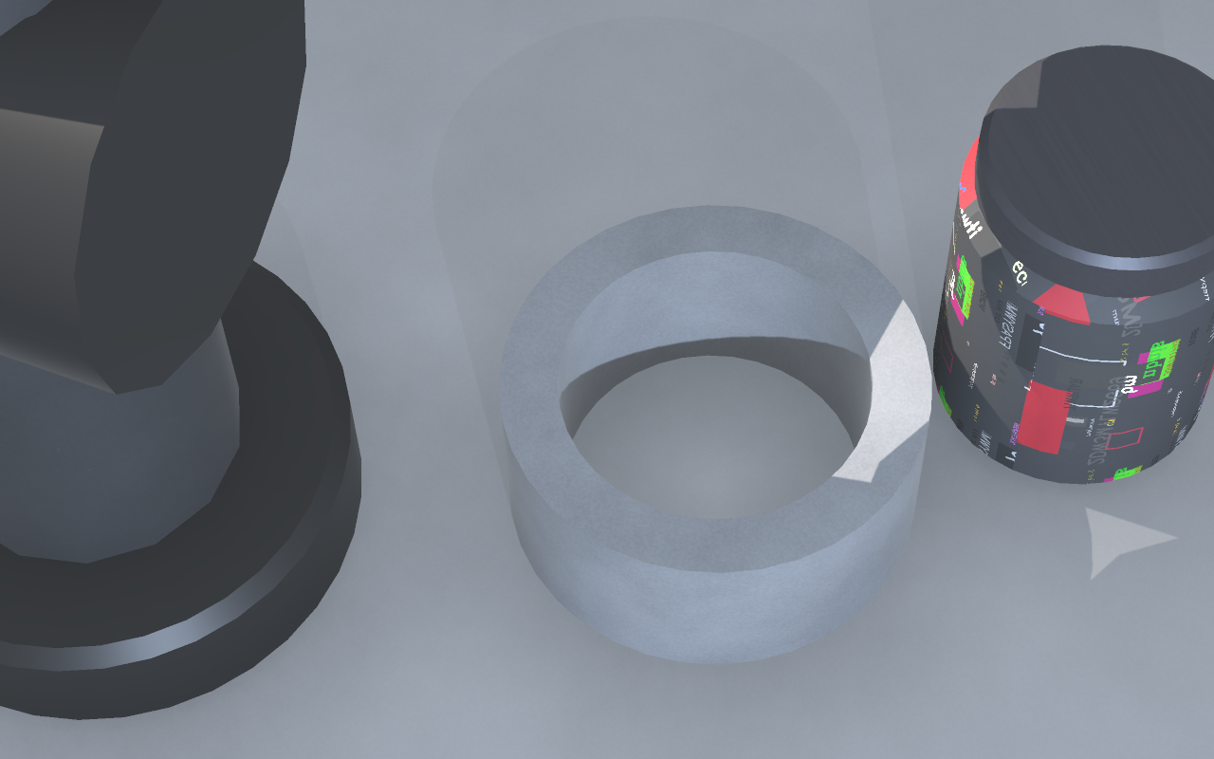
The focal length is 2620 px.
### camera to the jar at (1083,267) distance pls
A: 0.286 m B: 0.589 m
B

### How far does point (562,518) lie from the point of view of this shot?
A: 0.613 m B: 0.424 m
A

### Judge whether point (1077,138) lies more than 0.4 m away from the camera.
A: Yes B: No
A

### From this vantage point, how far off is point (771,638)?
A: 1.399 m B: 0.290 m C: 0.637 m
C

